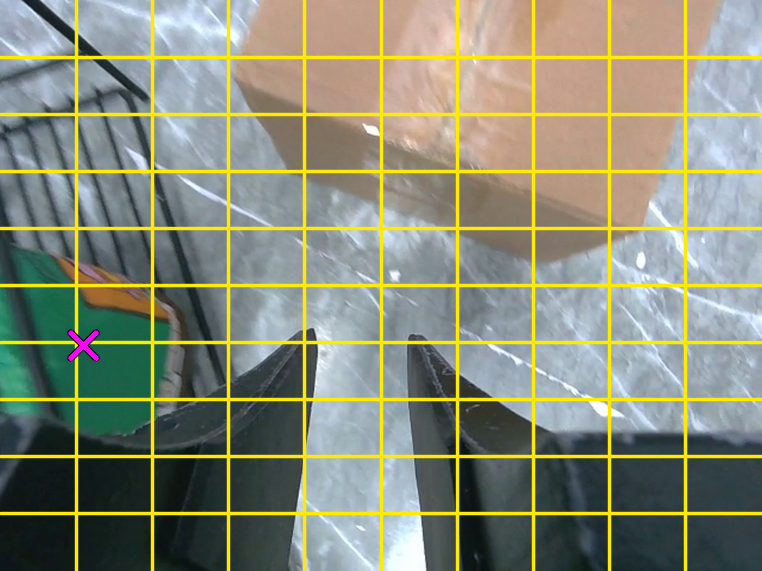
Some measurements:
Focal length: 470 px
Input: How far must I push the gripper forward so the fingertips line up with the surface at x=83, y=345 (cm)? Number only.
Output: 0.7
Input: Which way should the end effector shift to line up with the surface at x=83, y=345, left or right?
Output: left
